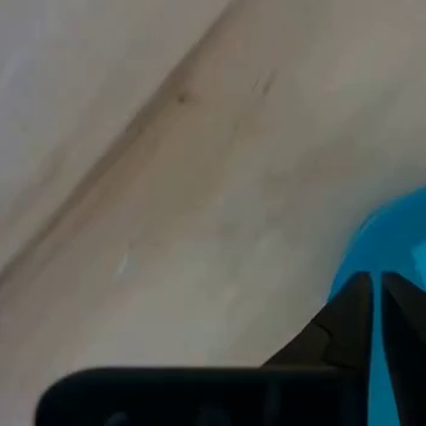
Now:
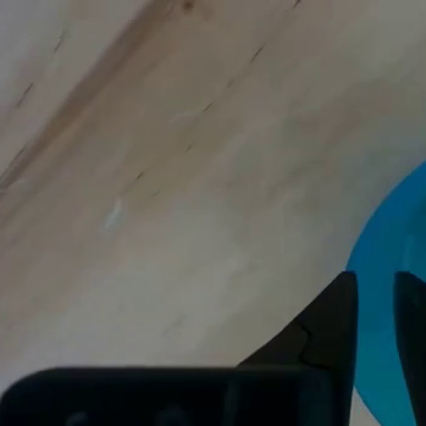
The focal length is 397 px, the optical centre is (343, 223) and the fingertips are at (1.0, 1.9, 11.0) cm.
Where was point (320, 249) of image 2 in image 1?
[297, 280]
